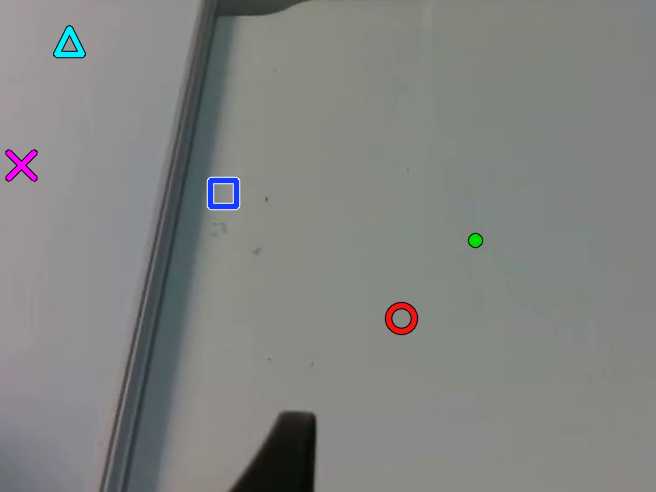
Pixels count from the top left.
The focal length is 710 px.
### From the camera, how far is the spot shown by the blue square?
55.1 centimeters

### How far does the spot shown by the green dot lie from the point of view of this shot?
50.7 centimeters

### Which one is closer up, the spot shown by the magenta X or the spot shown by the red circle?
the spot shown by the red circle

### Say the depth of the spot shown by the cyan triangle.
68.3 centimeters

